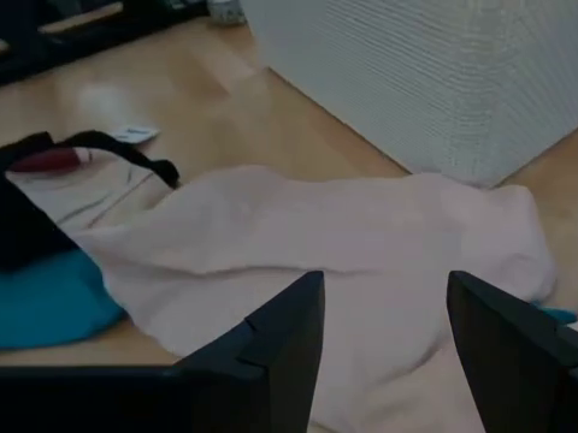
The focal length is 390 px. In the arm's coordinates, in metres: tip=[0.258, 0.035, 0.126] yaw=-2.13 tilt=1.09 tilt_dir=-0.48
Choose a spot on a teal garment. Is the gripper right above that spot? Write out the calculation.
Teal garment: at (41, 306)
Spot straight below the gripper: (404, 413)
Gap right in the image ≈ -0.252 m
Gap up in the image ≈ 0.078 m
Image right, in the arm's axes = (cos(yaw), sin(yaw)) = (cos(-2.13), sin(-2.13)) = (-0.531, -0.848)
Image up, in the arm's axes = (-sin(yaw), cos(yaw)) = (0.848, -0.531)
Move = gap right × image right + gap up × image up = -0.252 × (-0.531, -0.848) + 0.078 × (0.848, -0.531) = (0.200, 0.172) m
Target = tip + move = (0.258, 0.035) + (0.200, 0.172) = (0.458, 0.207) m
Distance to move = √(0.200² + 0.172²) = 0.264 m
Lined up (within 0.02 m)? 0.264 ≥ 0.02, so no
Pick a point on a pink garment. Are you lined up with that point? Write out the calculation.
Pink garment: at (251, 227)
Spot straight below the gripper: (404, 413)
Gap right in the image ≈ -0.099 m
Gap up in the image ≈ 0.124 m
Image right, in the arm's axes = (cos(yaw), sin(yaw)) = (cos(-2.13), sin(-2.13)) = (-0.531, -0.848)
Image up, in the arm's axes = (-sin(yaw), cos(yaw)) = (0.848, -0.531)
Move = gap right × image right + gap up × image up = -0.099 × (-0.531, -0.848) + 0.124 × (0.848, -0.531) = (0.158, 0.018) m
Target = tip + move = (0.258, 0.035) + (0.158, 0.018) = (0.416, 0.053) m
Distance to move = √(0.158² + 0.018²) = 0.159 m
Lined up (within 0.02 m)? 0.159 ≥ 0.02, so no
